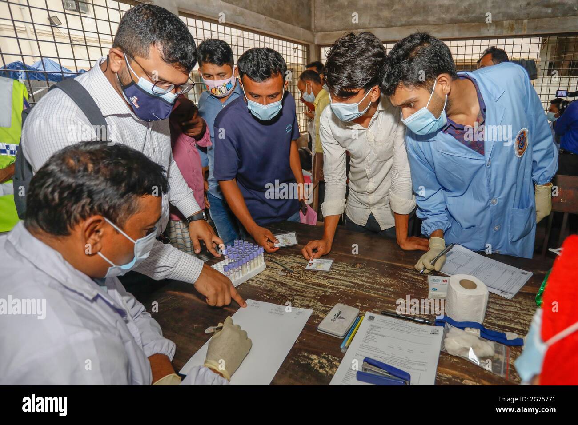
20 inches of clearance, enough for the printed form located at 392,350?
=> Yes.
Planning a pinch grasp on the beige latex glove located at 227,348: how wide is it?
=> The real-world width of the beige latex glove located at 227,348 is close to 4 inches.
Work out how far the printed form located at 392,350 is from the camera's viewpoint.
=> The picture puts the printed form located at 392,350 at a depth of 28 inches.
Is the blue surgical face mask located at 146,99 or is the plastic bag located at 476,350 the farther one from the camera?
=> Of the blue surgical face mask located at 146,99 and the plastic bag located at 476,350, the more remote from the camera is the blue surgical face mask.
